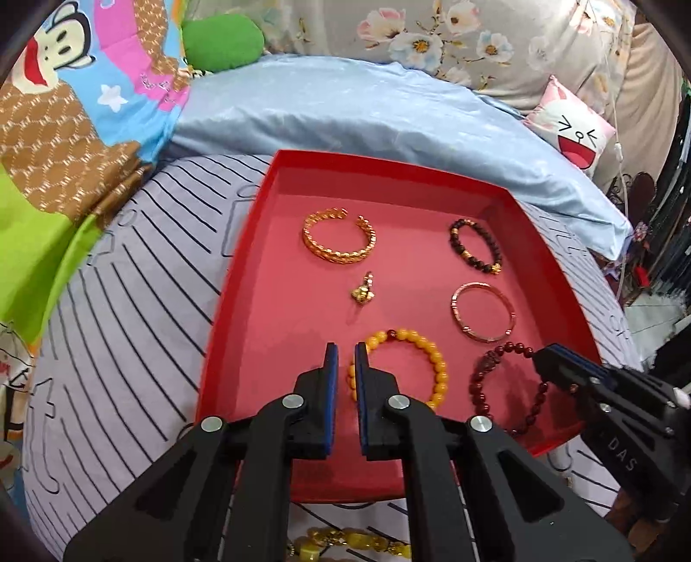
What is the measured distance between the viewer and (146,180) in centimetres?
28.1

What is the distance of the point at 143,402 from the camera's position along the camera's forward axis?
114 mm

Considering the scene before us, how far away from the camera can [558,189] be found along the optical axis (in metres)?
0.396

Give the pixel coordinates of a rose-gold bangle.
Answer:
[484, 311]

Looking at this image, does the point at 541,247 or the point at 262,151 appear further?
the point at 262,151

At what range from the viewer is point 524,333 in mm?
182

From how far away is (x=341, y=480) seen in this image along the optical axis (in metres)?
0.109

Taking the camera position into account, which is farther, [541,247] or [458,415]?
[541,247]

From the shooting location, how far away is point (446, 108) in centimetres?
52.6

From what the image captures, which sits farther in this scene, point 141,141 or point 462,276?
point 141,141

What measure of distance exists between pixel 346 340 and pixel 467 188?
0.198 m

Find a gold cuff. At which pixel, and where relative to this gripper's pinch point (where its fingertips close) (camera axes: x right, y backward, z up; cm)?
(339, 242), offset (-0.5, -8.1, 6.5)

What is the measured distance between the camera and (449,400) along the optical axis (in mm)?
143

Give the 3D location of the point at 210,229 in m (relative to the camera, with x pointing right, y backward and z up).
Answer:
(-0.118, -0.209, 0.045)

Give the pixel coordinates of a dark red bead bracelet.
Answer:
(492, 381)

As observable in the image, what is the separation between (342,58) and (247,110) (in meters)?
0.788

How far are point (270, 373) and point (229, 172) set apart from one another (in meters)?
0.238

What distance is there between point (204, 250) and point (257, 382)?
0.119m

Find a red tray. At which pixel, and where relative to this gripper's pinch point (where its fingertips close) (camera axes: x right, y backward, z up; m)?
[233, 303], offset (-0.059, -0.001, 0.023)

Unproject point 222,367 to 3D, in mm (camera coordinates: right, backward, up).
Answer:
(-59, -113, -41)

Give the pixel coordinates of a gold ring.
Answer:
(363, 292)

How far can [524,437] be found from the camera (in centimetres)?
12.7

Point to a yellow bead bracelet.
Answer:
(428, 359)
